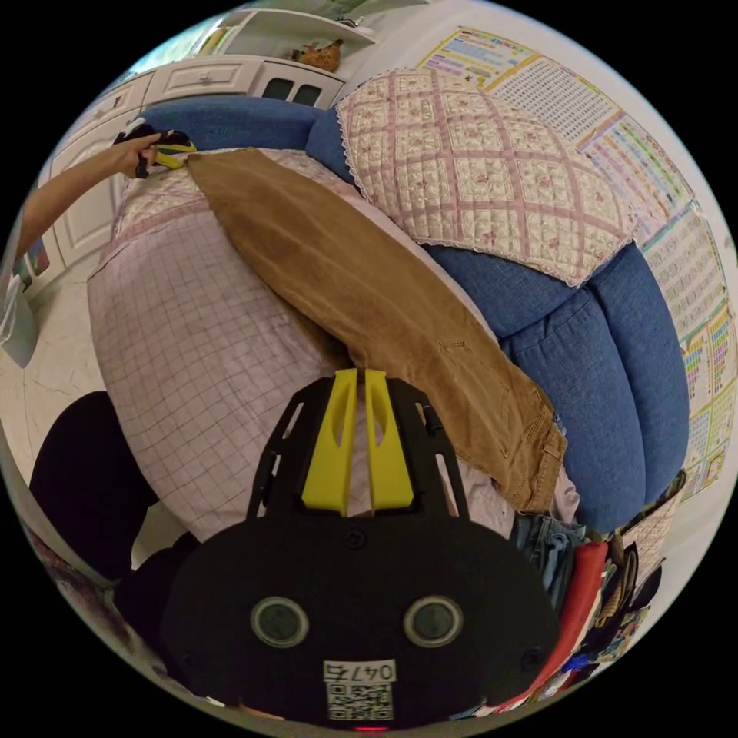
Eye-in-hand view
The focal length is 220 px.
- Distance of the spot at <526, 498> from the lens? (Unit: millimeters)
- 597 millimeters
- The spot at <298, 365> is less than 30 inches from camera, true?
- yes
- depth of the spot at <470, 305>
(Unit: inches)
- 37.7 inches
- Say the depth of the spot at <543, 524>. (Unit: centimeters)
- 54.4 centimeters
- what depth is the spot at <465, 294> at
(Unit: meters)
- 0.972 meters
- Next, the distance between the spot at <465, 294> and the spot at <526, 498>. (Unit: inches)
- 36.9 inches
